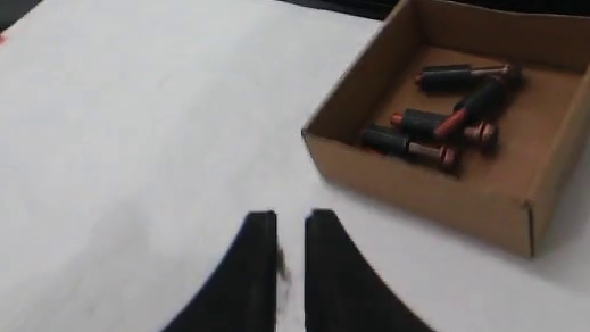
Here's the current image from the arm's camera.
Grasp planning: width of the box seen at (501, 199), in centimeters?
17.4 cm
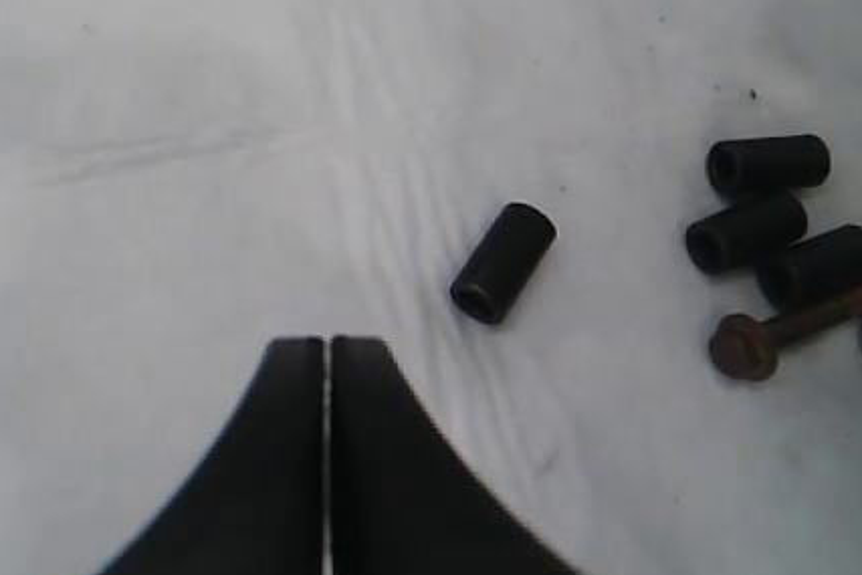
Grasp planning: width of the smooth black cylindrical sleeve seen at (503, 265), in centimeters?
1.6 cm
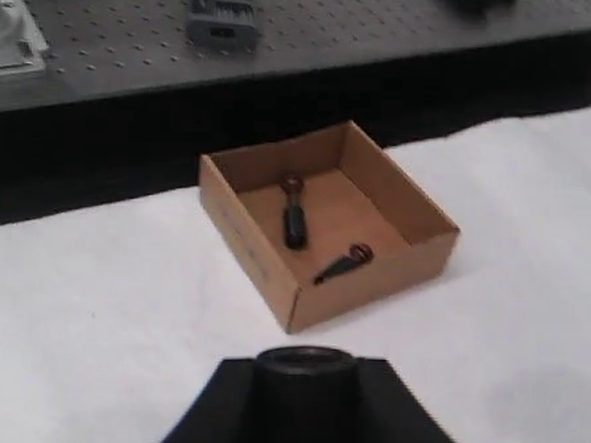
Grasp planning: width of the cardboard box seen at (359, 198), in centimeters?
15.7 cm
